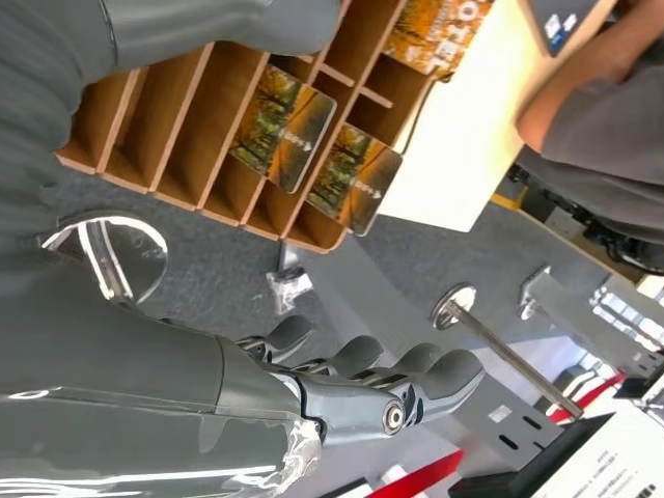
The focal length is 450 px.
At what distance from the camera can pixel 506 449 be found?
3.346ft

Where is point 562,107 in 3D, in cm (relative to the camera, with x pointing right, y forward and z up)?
(30.7, 57.7, 18.8)

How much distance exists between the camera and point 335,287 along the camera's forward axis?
141.8cm

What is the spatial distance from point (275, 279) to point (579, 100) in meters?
1.180

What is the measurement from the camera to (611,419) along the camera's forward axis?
41.92 inches

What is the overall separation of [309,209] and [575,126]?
46.2 cm

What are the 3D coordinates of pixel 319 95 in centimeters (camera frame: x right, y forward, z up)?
(-0.6, 23.3, 7.9)

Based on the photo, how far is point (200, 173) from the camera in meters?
0.249

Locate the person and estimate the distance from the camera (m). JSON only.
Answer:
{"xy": [662, 136], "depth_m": 0.546}

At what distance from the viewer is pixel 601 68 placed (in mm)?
573

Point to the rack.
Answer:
(159, 125)

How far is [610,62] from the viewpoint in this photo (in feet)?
1.876

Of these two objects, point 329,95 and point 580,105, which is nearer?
point 329,95

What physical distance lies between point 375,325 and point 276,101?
44.79 inches

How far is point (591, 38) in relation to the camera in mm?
584

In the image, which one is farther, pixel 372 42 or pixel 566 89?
pixel 566 89

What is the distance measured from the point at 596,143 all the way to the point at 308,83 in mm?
499

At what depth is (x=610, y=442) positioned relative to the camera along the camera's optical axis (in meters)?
1.096
